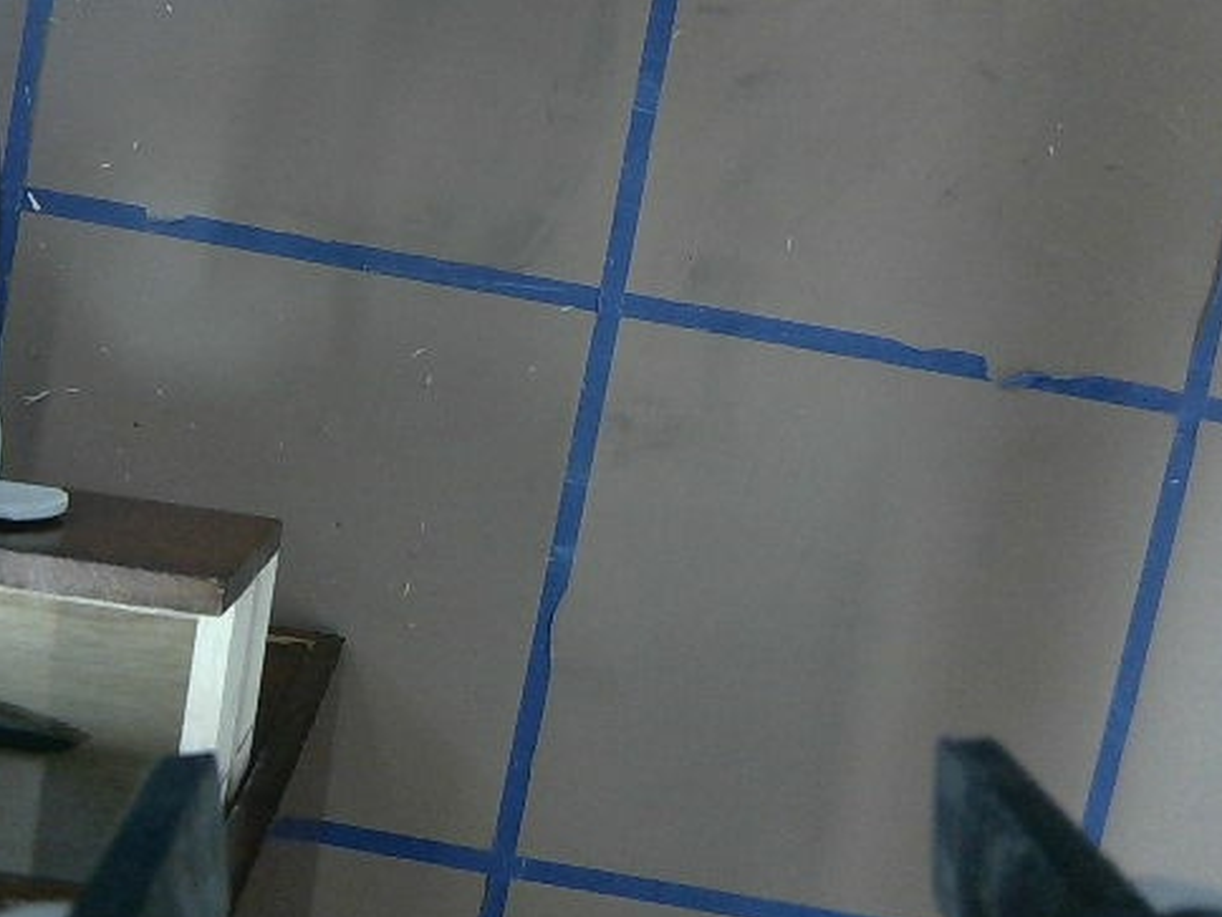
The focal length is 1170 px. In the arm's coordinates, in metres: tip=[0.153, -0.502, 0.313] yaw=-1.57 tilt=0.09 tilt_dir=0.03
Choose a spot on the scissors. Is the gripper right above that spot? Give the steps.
Scissors: at (1, 723)
Spot straight below the gripper: (522, 475)
Error right in the image ≈ -0.161 m
Error up in the image ≈ -0.056 m
Image right, in the arm's axes = (cos(yaw), sin(yaw)) = (cos(-1.57), sin(-1.57)) = (0.001, -1.000)
Image up, in the arm's axes = (-sin(yaw), cos(yaw)) = (1.000, 0.001)
Move = error right × image right + error up × image up = -0.161 × (0.001, -1.000) + (-0.056) × (1.000, 0.001) = (-0.056, 0.161) m
Target = tip + move = (0.153, -0.502) + (-0.056, 0.161) = (0.097, -0.341) m
Distance to move = √((-0.056)² + 0.161²) = 0.170 m
Lined up (within 0.02 m)? 0.170 ≥ 0.02, so no
